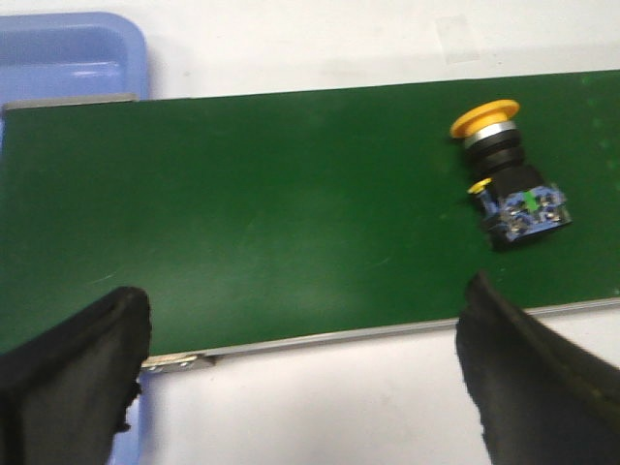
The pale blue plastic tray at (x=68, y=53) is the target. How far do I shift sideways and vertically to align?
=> The move is 17.7 centimeters to the left and 5.7 centimeters up.
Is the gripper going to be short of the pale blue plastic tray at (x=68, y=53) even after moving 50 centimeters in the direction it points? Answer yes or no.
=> no
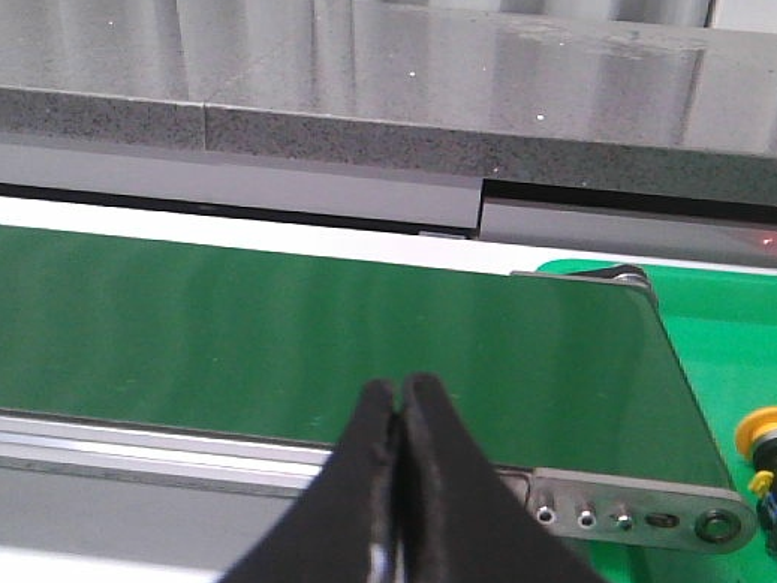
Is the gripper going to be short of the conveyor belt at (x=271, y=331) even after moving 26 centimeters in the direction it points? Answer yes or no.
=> no
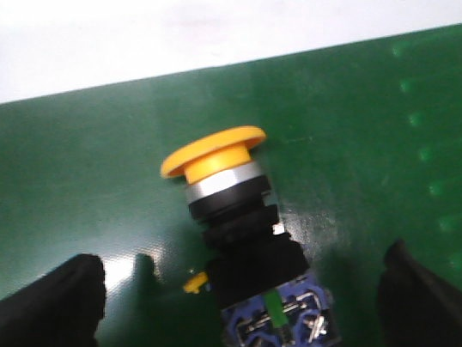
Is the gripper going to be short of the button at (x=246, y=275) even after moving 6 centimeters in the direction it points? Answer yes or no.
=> no
